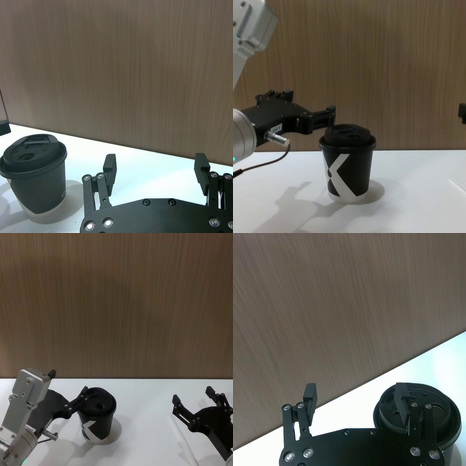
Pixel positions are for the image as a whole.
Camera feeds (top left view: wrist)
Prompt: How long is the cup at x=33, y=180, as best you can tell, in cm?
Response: I'd say 12.0 centimetres.

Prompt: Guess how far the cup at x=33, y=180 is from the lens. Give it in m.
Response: Its depth is about 0.247 metres.

